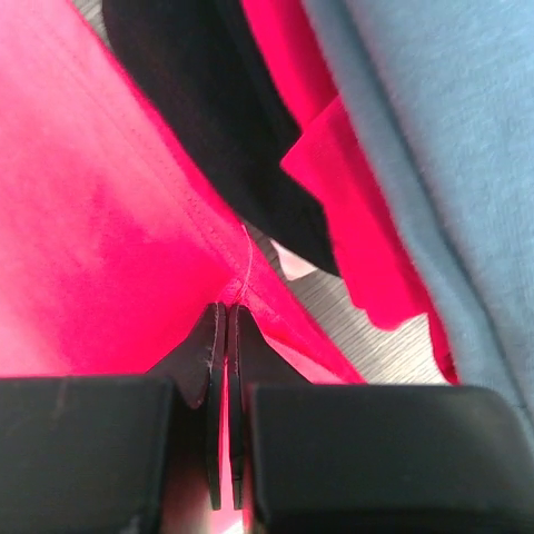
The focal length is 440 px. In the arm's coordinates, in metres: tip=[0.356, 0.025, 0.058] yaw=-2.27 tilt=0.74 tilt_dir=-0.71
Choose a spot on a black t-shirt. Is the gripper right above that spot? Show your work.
Black t-shirt: pixel (201, 100)
Where the gripper would land: (229, 295)
Offset right in the picture ≈ -0.010 m
Offset up in the picture ≈ 0.073 m
Picture right, in the arm's axes = (cos(yaw), sin(yaw)) = (cos(-2.27), sin(-2.27)) = (-0.644, -0.765)
Picture up, in the arm's axes = (-sin(yaw), cos(yaw)) = (0.765, -0.644)
Move = offset right * picture right + offset up * picture up = -0.010 * (-0.644, -0.765) + 0.073 * (0.765, -0.644) = (0.062, -0.039) m
Goal = tip + move = (0.356, 0.025) + (0.062, -0.039) = (0.418, -0.014) m
Length of the move = sqrt(0.062^2 + (-0.039)^2) = 0.073 m
Lined up (within 0.02 m)? 0.073 >= 0.02, so no
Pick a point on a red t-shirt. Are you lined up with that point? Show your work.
Red t-shirt: pixel (352, 200)
Where the gripper would land: (229, 295)
Offset right in the picture ≈ 0.030 m
Offset up in the picture ≈ 0.040 m
Picture right, in the arm's axes = (cos(yaw), sin(yaw)) = (cos(-2.27), sin(-2.27)) = (-0.644, -0.765)
Picture up, in the arm's axes = (-sin(yaw), cos(yaw)) = (0.765, -0.644)
Move = offset right * picture right + offset up * picture up = 0.030 * (-0.644, -0.765) + 0.040 * (0.765, -0.644) = (0.011, -0.049) m
Goal = tip + move = (0.356, 0.025) + (0.011, -0.049) = (0.367, -0.024) m
Length of the move = sqrt(0.011^2 + (-0.049)^2) = 0.050 m
Lined up (within 0.02 m)? 0.050 >= 0.02, so no
